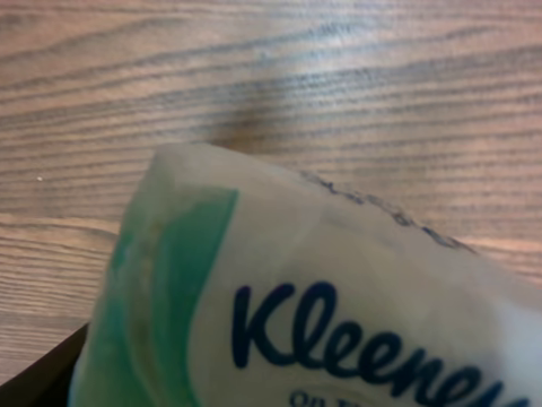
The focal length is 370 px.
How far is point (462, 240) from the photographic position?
232 millimetres

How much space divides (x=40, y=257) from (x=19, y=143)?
0.075 m

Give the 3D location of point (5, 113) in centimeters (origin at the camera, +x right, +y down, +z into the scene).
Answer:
(-15.9, -5.4, 20.9)

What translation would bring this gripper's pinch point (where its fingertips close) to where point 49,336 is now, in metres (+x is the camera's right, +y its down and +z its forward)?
(-0.150, 0.060, 0.154)

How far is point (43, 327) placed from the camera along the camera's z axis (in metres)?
0.247

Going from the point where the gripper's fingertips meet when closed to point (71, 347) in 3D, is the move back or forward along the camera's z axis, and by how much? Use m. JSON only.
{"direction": "back", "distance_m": 0.026}

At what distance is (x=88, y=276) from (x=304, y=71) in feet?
0.617

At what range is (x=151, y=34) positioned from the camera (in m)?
0.199

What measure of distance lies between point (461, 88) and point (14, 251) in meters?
0.293

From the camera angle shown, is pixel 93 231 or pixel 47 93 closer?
pixel 47 93

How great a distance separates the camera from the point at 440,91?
0.687 ft

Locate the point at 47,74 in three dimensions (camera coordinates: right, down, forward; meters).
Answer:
(-0.129, -0.075, 0.203)

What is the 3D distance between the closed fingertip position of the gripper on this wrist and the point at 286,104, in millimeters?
147

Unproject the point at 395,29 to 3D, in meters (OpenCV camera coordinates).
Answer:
(0.067, -0.093, 0.201)

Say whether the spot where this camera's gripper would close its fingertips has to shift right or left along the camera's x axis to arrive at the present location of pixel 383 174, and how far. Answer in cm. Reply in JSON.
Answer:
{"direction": "right", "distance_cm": 7.3}

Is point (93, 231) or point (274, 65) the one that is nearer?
point (274, 65)

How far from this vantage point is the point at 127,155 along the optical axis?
0.216m

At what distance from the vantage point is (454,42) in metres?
0.203

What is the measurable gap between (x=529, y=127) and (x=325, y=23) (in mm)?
129

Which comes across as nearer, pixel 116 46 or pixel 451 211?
pixel 116 46

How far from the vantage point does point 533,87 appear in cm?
21.0

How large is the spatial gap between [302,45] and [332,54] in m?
0.017

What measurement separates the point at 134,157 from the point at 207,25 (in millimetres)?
86

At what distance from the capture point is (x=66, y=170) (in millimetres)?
218

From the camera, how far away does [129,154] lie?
216mm
